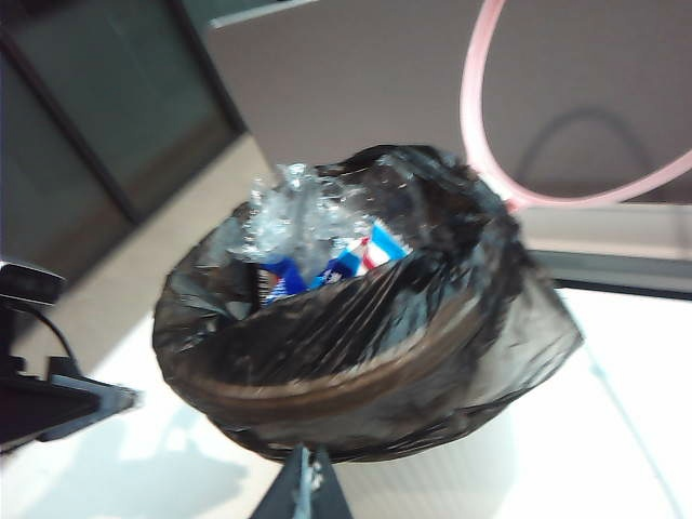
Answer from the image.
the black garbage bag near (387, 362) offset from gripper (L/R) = 24 mm right
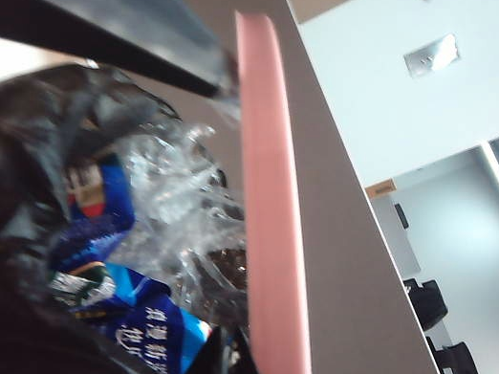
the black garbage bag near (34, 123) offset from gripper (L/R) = 77 mm left
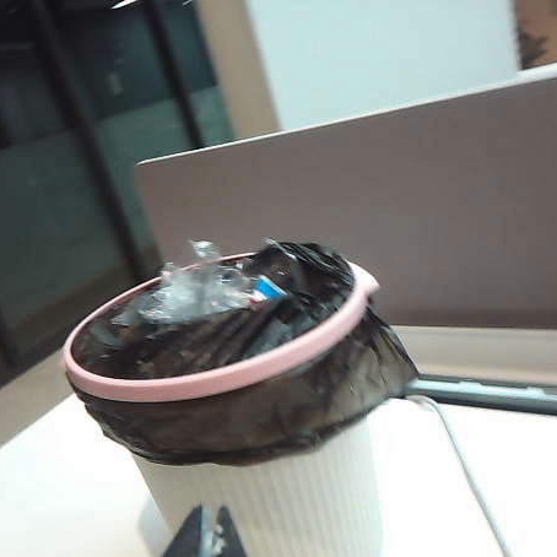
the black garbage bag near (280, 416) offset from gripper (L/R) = 19 mm right
